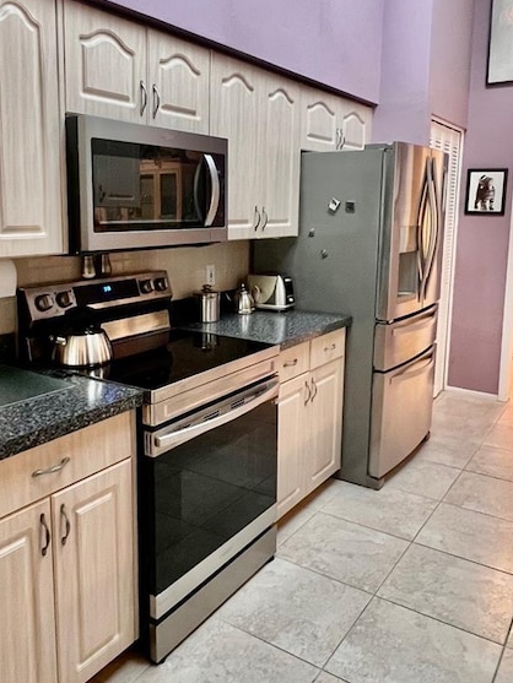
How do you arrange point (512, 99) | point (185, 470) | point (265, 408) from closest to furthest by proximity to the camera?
point (185, 470), point (265, 408), point (512, 99)

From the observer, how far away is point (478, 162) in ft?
14.7

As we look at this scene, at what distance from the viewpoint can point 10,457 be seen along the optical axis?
4.65 feet

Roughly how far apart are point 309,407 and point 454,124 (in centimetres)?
258

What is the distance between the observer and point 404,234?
2.99m

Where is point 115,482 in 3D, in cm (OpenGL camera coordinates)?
(-42, -42, -176)

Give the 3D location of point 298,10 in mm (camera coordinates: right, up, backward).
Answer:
(204, 1609, -2758)

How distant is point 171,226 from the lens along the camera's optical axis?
2.20 m

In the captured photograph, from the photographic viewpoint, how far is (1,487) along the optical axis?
1422mm

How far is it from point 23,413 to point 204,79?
5.08ft

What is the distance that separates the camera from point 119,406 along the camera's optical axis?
5.56 feet

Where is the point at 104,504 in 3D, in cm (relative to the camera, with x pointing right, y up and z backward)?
(-45, -48, -173)

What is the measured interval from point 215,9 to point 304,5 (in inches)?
29.9

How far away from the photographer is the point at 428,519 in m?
2.97

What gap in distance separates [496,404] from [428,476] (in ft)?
5.04

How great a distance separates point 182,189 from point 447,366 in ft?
10.9

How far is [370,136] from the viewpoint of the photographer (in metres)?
3.75

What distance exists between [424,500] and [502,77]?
3120 millimetres

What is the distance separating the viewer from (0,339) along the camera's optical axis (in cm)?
202

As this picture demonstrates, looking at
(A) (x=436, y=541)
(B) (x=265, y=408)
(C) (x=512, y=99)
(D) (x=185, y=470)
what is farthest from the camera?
(C) (x=512, y=99)

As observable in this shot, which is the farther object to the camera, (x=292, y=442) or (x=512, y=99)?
(x=512, y=99)

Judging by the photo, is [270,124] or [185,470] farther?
[270,124]

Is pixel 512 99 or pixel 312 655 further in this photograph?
pixel 512 99
